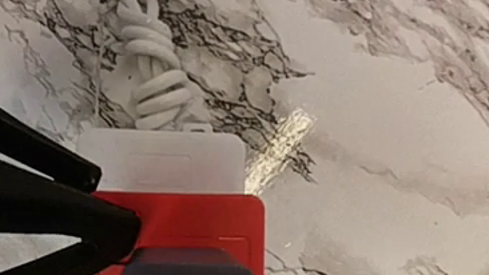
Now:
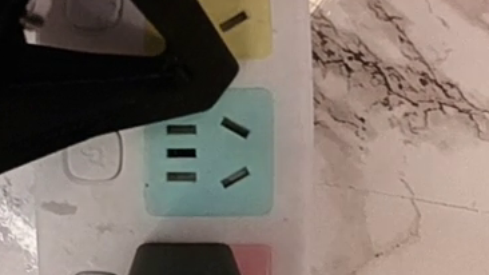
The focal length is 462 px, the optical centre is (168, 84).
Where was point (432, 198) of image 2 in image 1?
out of view
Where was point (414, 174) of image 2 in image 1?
out of view
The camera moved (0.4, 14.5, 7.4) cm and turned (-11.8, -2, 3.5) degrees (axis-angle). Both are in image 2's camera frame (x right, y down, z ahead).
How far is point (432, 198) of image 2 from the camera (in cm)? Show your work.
Same point in image 1: out of view, so can't triangulate
Depth ≈ 14.1 cm
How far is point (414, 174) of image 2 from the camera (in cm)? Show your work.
Same point in image 1: out of view, so can't triangulate
Depth ≈ 14.3 cm
